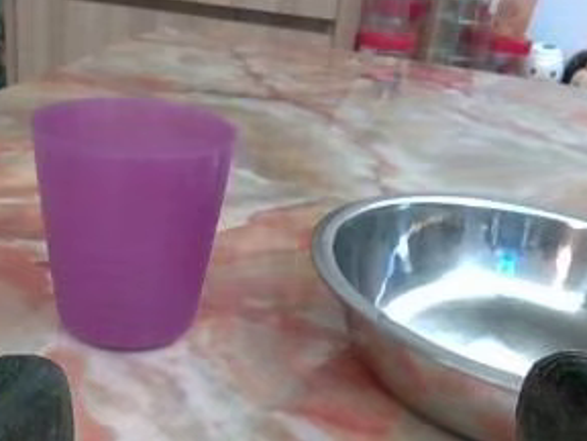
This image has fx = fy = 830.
the large bowl at x=557, y=307 / the cup at x=133, y=217 distance	18.9 centimetres
estimated depth of the cup at x=133, y=217	27.7 centimetres
depth of the large bowl at x=557, y=307	35.9 centimetres
real distance pixel x=371, y=329 to pixel x=359, y=123	44.2 centimetres
measured depth of pixel x=559, y=235	36.6 centimetres
pixel x=371, y=329 observed depth	27.7 centimetres
distance from camera to pixel x=129, y=386	28.7 centimetres
